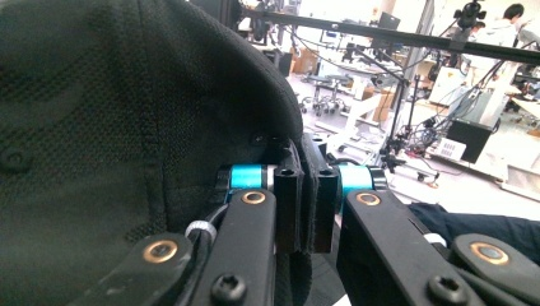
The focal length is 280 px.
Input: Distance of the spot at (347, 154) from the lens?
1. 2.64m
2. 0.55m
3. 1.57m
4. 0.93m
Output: 1
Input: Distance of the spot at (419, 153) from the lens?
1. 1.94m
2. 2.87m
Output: 2
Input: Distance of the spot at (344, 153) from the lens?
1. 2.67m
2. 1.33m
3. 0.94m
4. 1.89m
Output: 1
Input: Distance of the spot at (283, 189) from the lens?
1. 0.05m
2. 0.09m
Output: 2
